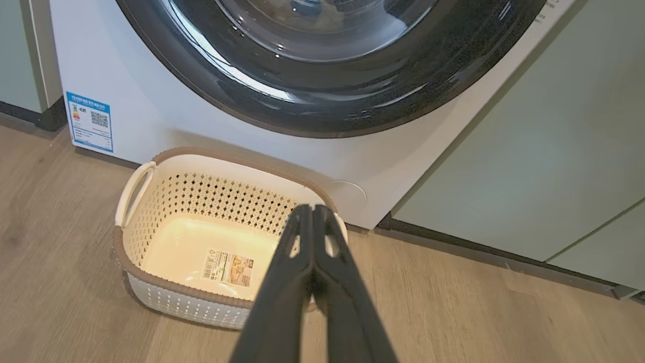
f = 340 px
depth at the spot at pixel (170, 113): 0.52 meters
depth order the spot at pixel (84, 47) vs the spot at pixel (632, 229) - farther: the spot at pixel (632, 229)
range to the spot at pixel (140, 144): 0.57 meters
